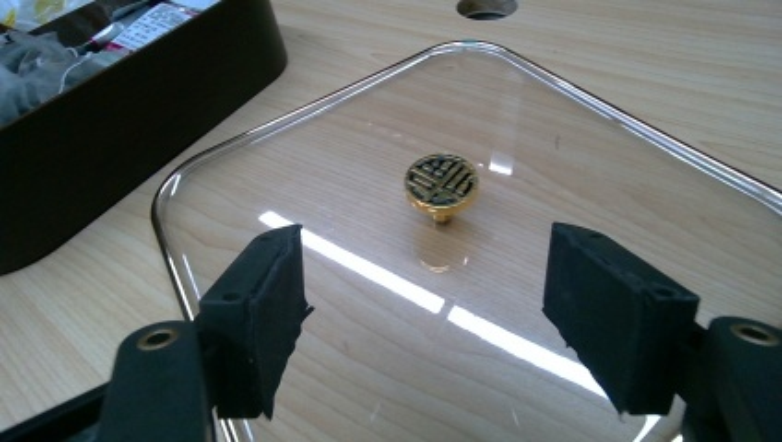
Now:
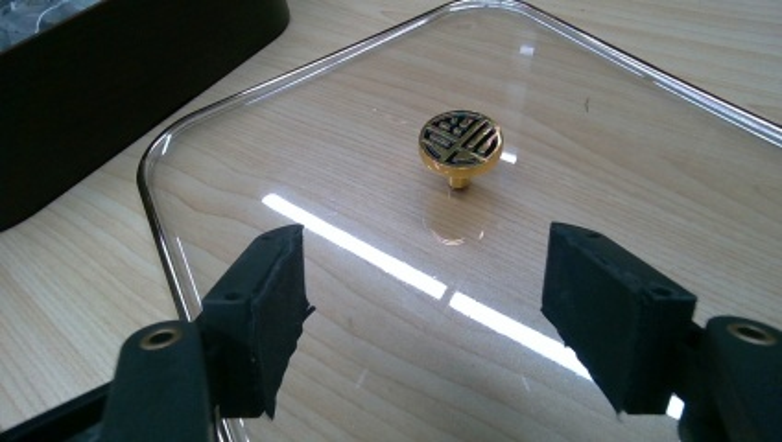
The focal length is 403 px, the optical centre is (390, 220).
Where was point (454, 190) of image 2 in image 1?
[438, 224]
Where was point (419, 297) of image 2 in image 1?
[408, 322]
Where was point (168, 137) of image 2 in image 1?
[178, 175]
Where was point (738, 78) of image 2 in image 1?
[690, 117]
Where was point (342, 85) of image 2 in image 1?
[336, 125]
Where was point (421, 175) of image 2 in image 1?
[408, 210]
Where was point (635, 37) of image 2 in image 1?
[601, 78]
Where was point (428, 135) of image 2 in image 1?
[413, 177]
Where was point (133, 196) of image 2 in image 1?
[147, 231]
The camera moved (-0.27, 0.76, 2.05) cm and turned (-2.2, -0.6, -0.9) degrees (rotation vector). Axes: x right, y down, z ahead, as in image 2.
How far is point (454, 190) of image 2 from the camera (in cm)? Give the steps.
Match in image 1: (438, 224)
Lens distortion: small
With the camera's turn undone = (438, 224) rotated by (2.2, 0.6, 0.9) degrees = (442, 209)
Shift in y = 209 − 190 = 19 px
Pixels from centre = 209 − 220 = -11 px
Depth = (focal length × move down − pixels from centre × move ahead) ÷ shift = (403 × 0.76 − (-11) × 2.05) ÷ 19 = (306.28 − (-22.55)) ÷ 19 = 328.83 ÷ 19 = 17.3 cm
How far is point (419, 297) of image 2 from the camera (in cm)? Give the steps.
Match in image 1: (408, 322)
Lens distortion: small
With the camera's turn undone = (408, 322) rotated by (2.2, 0.6, 0.9) degrees = (411, 306)
Shift in y = 306 − 297 = 9 px, too small to triangulate
Depth ≈ 15.1 cm
